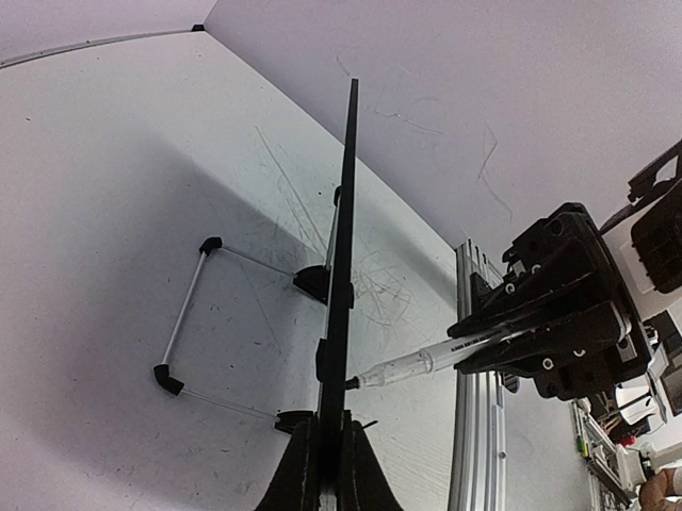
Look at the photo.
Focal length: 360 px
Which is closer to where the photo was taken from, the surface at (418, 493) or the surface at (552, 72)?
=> surface at (418, 493)
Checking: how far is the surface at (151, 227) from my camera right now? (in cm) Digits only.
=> 30
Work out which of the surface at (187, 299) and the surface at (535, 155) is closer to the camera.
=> surface at (187, 299)
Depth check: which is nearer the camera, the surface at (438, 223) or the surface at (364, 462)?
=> surface at (364, 462)
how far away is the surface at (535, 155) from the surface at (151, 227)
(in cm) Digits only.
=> 67
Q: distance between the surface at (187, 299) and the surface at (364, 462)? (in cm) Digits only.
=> 25
